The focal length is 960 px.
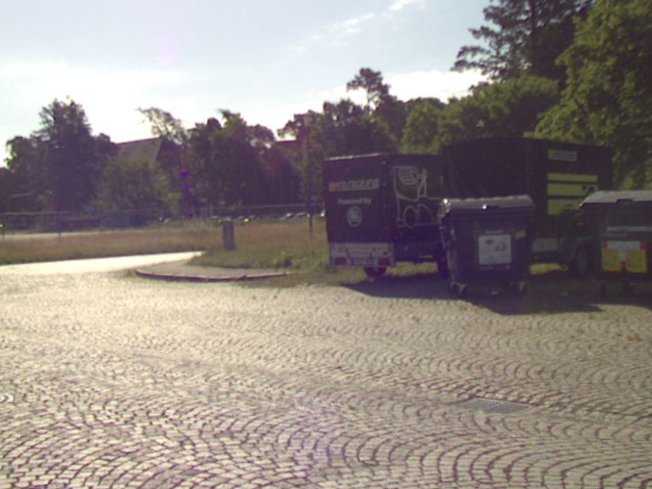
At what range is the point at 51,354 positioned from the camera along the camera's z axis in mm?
10013

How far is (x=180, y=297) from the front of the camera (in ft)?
52.3

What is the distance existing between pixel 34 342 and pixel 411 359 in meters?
4.83

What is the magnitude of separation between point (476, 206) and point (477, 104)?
215 ft

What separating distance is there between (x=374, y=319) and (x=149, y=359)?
348 cm

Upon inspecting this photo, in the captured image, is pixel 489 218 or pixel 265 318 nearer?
pixel 265 318

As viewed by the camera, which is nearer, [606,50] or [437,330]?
[437,330]

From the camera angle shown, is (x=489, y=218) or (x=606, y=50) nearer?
(x=489, y=218)

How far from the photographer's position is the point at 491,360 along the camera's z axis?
891cm

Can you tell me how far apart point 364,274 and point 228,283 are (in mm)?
2595

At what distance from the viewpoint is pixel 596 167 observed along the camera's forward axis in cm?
1840

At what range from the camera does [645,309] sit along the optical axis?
11.6 meters

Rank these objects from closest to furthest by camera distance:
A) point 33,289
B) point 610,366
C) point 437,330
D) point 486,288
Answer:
point 610,366 → point 437,330 → point 486,288 → point 33,289

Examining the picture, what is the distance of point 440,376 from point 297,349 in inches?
78.6

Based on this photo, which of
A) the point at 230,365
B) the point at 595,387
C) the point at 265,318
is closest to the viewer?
the point at 595,387

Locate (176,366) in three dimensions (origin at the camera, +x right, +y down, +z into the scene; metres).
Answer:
(-1.39, 1.09, 8.79)

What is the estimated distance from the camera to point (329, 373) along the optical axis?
28.9 ft

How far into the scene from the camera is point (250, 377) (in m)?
8.16

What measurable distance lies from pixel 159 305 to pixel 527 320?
591 centimetres

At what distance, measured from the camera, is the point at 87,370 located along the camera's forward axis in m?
8.68

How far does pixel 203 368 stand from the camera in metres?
8.74

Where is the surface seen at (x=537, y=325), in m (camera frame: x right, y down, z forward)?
(2.24, 0.86, 10.90)

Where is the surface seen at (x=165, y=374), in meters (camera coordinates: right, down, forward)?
(-1.43, 1.12, 8.39)
